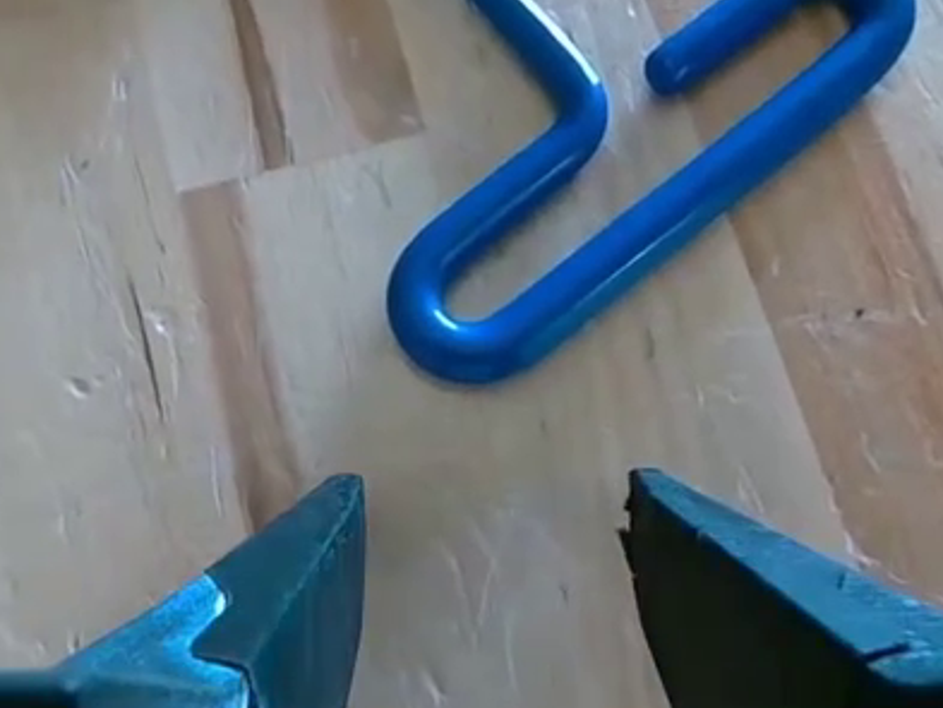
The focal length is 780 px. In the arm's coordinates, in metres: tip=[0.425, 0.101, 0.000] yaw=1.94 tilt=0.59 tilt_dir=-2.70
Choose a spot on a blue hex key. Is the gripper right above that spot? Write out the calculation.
Blue hex key: pixel (473, 354)
Going straight down, the gripper lands at: (501, 508)
Gap right in the picture ≈ -0.004 m
Gap up in the picture ≈ 0.023 m
Picture right, in the arm's axes = (cos(yaw), sin(yaw)) = (cos(1.94), sin(1.94)) = (-0.361, 0.933)
Picture up, in the arm's axes = (-sin(yaw), cos(yaw)) = (-0.933, -0.361)
Move = gap right · picture right + gap up · picture up = -0.004 · (-0.361, 0.933) + 0.023 · (-0.933, -0.361) = (-0.020, -0.012) m
Goal = tip + move = (0.425, 0.101) + (-0.020, -0.012) = (0.405, 0.089) m
Length of the move = √((-0.020)² + (-0.012)²) = 0.023 m
Lined up (within 0.02 m)? 0.023 ≥ 0.02, so no
